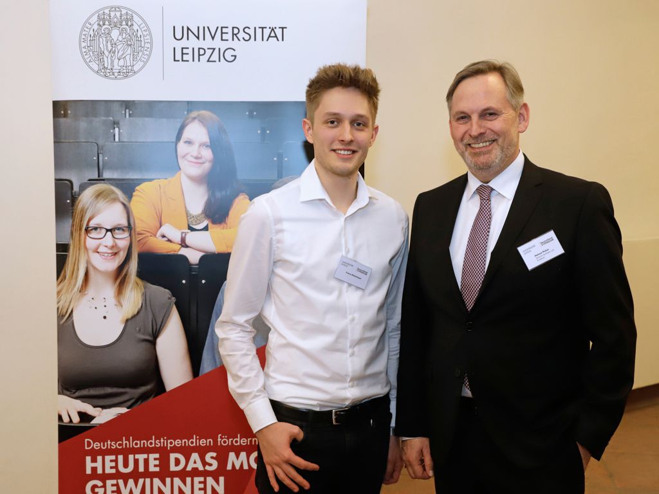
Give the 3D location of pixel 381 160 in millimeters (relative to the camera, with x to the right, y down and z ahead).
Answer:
(340, -561, 3504)

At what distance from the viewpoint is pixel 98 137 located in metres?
2.43

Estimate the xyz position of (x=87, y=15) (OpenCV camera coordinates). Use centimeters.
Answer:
(-107, -102, 238)

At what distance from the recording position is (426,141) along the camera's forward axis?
353 centimetres

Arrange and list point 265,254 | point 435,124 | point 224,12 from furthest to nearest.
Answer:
point 435,124, point 224,12, point 265,254

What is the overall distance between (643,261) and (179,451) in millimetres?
3563

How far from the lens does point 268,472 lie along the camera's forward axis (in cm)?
161

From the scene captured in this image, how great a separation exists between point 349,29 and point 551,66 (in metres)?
1.96

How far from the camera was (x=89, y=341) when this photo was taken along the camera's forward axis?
2.48 metres

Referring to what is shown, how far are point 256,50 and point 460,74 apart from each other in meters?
1.08

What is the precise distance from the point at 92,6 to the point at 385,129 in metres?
1.82

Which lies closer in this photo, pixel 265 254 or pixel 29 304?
pixel 265 254

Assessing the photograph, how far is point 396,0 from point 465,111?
2.04 m

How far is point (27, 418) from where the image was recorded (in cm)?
267

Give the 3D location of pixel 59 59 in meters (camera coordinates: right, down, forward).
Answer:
(-1.19, -0.83, 2.38)

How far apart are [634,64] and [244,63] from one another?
10.2 feet

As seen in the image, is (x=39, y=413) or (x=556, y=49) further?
(x=556, y=49)

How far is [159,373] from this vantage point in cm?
252

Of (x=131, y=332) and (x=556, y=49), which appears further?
(x=556, y=49)

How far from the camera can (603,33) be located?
3826 mm

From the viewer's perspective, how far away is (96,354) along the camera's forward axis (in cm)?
248

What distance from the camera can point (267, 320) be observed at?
172cm

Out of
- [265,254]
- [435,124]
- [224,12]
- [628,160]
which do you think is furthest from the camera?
[628,160]
